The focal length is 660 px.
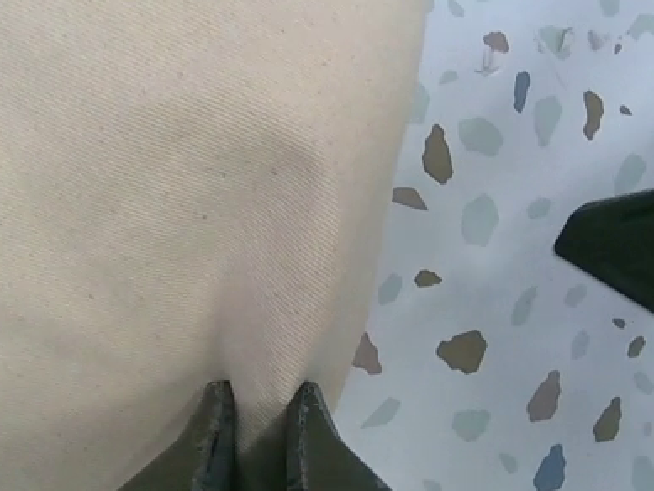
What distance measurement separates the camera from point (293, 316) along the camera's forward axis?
0.420 feet

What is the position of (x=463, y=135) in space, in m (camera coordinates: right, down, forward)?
(0.049, -0.039, 0.239)

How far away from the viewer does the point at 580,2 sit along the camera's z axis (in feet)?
0.876

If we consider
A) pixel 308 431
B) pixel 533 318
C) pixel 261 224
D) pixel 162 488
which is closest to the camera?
pixel 162 488

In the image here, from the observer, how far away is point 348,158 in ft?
0.447

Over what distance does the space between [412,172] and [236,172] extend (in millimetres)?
110

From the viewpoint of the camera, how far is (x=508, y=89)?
24.9cm

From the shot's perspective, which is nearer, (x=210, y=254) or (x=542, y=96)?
(x=210, y=254)

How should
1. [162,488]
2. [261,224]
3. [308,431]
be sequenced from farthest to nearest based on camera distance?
[261,224] → [308,431] → [162,488]

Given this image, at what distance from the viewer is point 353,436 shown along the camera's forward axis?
0.209 m

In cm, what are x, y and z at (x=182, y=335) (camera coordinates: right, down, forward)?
(-3.1, 1.9, 13.7)

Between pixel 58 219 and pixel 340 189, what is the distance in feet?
0.201

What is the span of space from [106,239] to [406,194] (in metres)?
0.117

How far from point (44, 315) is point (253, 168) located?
59mm

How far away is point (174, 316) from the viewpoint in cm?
13.7

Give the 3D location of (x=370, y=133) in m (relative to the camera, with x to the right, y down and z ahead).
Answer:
(0.009, -0.024, 0.142)

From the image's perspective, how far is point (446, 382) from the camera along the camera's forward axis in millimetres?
224

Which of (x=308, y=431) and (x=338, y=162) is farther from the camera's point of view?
(x=338, y=162)

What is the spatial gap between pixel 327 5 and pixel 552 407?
0.548 ft

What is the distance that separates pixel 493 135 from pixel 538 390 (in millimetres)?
95

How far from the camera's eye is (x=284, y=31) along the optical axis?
0.140 metres

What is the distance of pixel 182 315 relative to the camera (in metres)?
0.136
